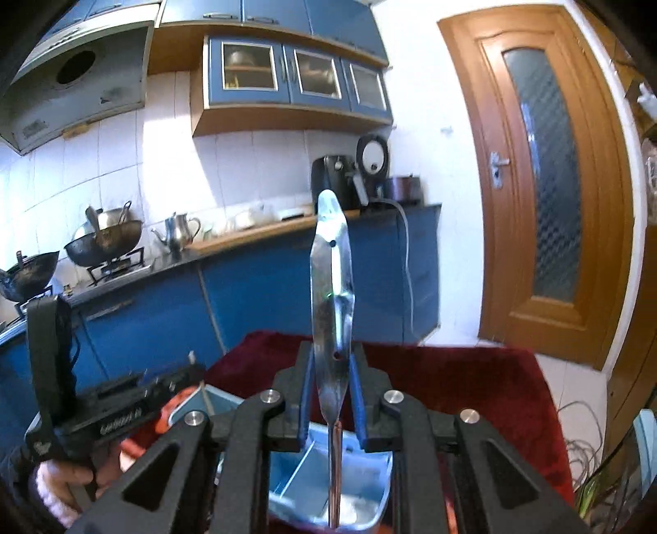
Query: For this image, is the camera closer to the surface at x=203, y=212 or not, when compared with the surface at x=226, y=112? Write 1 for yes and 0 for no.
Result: 0
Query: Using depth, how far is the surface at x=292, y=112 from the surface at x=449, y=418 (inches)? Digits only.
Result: 48.2
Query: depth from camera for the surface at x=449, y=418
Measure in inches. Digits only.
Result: 2.7
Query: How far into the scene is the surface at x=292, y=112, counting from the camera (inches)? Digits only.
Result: 37.2
